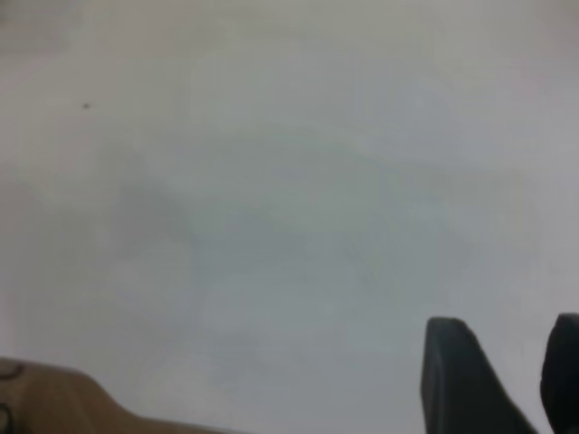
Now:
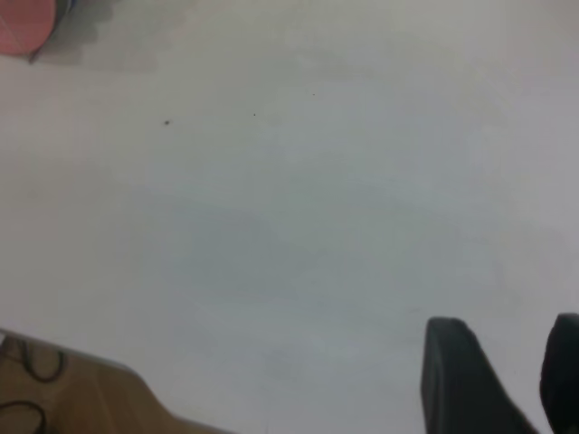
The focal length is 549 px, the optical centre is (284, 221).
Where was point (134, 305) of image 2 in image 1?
[76, 305]
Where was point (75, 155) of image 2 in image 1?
out of view
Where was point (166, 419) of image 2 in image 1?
[122, 419]
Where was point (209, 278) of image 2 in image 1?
[153, 268]
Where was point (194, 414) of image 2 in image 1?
[152, 410]
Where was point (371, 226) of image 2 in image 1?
[316, 196]
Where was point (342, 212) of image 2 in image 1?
[285, 184]
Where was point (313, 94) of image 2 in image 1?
[244, 61]
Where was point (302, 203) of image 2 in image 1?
[243, 179]
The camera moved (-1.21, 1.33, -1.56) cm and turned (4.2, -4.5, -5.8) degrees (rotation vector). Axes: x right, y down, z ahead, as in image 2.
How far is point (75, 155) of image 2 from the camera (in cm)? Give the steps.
Match in image 1: out of view, so can't triangulate
Depth ≈ 54.4 cm
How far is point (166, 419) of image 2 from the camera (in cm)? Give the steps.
Match in image 1: (122, 419)
Lens distortion: small
Corrected for the turn = (122, 419) rotated by (-4.2, 4.5, 5.8) degrees = (143, 445)
Disparity in y = 445 - 419 = 26 px
Pixels from centre = 445 - 221 = 224 px
Depth = (focal length × move down - pixels from centre × move ahead) / disparity = (549 × 1.33 - 224 × (-1.56)) / 26 = (730.17 - (-349.44)) / 26 = 1079.61 / 26 = 41.5 cm
